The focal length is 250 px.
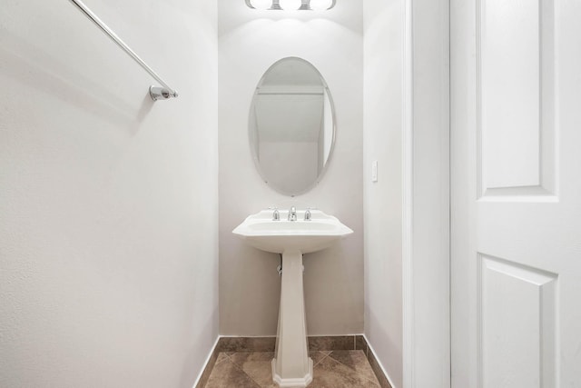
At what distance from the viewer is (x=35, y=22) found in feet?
1.42

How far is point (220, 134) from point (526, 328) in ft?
5.30

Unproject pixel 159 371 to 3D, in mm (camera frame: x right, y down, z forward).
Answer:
(-422, 569, 818)

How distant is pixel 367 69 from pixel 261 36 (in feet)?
2.29

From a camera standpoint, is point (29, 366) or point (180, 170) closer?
point (29, 366)

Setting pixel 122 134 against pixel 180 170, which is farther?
pixel 180 170

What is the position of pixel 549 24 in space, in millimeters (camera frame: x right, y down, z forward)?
(625, -407, 614)

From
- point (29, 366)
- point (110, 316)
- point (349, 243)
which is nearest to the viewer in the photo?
point (29, 366)

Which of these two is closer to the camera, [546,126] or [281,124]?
[546,126]

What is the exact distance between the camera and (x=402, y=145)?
1019 mm

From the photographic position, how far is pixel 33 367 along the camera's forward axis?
0.42 m

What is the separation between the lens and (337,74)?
165 centimetres

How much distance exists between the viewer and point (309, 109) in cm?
167

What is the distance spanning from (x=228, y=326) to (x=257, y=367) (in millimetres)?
300

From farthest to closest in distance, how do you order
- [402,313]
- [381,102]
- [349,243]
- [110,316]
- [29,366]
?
[349,243] → [381,102] → [402,313] → [110,316] → [29,366]

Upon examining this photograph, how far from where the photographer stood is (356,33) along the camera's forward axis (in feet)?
5.37

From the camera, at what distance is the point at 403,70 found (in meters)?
1.00

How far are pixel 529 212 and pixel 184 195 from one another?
1146 millimetres

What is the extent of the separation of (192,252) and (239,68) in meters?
1.17

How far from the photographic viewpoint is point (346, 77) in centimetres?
164

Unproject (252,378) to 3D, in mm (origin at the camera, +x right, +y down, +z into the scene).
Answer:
(-197, 964, 1331)

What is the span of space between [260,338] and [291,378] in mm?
358

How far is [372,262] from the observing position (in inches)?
57.4
